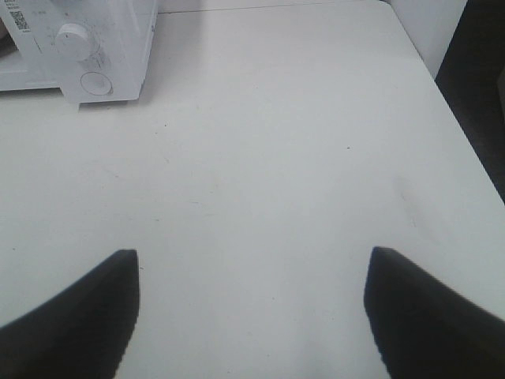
distance from fingertips to the round button at 95,83: 442mm
